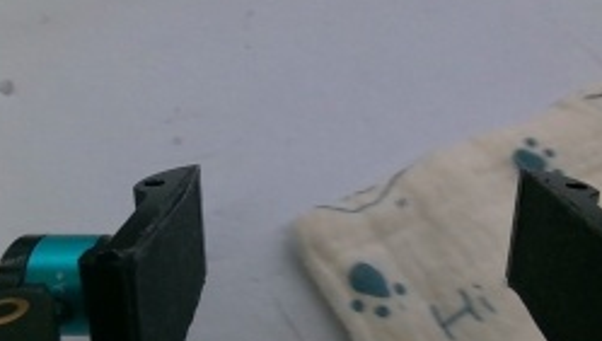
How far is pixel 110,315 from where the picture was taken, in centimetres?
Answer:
Around 6.8 cm
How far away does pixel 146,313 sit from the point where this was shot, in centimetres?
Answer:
Around 7.2 cm
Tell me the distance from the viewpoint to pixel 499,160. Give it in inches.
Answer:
Around 6.3 in
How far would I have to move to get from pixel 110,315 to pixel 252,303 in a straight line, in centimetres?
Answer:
Around 6.3 cm
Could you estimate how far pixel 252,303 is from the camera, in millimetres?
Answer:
Around 128 mm
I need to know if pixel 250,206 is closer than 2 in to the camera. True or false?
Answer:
False
